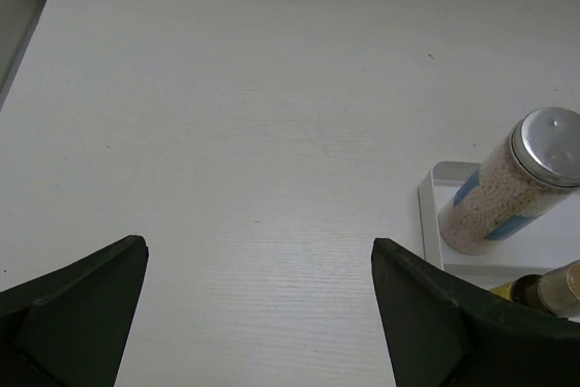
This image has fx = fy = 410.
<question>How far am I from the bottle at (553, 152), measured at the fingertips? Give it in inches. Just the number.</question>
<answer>8.9</answer>
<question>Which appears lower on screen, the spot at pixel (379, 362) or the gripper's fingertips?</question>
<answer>the spot at pixel (379, 362)</answer>
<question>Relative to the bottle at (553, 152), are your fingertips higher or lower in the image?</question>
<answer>lower</answer>
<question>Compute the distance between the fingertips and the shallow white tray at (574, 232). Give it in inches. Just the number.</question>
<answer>15.5</answer>
